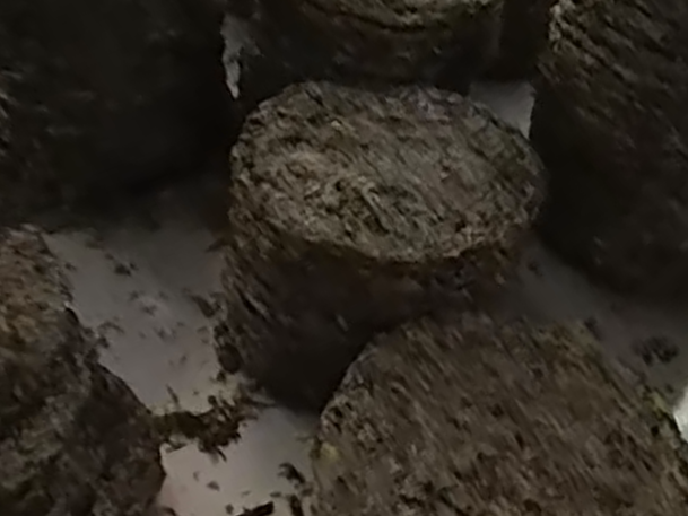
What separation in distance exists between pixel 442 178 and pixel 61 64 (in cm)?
36.0

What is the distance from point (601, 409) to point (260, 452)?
0.236 meters

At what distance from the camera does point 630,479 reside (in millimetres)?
477

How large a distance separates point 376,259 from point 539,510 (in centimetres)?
16.4

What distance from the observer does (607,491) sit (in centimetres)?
47.1

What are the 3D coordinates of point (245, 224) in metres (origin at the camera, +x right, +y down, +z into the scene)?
(-0.062, -0.021, 0.570)

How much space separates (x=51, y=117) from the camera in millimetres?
756

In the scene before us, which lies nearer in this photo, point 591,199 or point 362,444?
point 362,444

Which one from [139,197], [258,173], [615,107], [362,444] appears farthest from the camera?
[139,197]

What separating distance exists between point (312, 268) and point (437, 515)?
0.556ft

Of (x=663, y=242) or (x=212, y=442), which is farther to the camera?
(x=663, y=242)

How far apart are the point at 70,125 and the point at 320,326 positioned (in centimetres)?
28.2

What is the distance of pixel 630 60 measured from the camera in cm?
61.9

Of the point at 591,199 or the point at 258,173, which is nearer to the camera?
the point at 258,173

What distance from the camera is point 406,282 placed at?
0.537 metres

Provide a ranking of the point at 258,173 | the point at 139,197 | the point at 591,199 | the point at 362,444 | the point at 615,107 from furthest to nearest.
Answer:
1. the point at 139,197
2. the point at 591,199
3. the point at 615,107
4. the point at 258,173
5. the point at 362,444

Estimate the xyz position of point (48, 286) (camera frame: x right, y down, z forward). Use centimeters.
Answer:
(-18.1, 1.7, 55.4)

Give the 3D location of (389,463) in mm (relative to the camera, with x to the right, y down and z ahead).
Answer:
(24, 108, 472)

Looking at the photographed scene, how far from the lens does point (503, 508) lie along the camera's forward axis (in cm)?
45.7

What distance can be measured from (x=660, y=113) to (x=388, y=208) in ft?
0.716

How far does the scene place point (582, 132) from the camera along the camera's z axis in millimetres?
696

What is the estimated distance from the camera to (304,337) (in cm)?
66.3

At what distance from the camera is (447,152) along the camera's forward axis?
59.5 centimetres
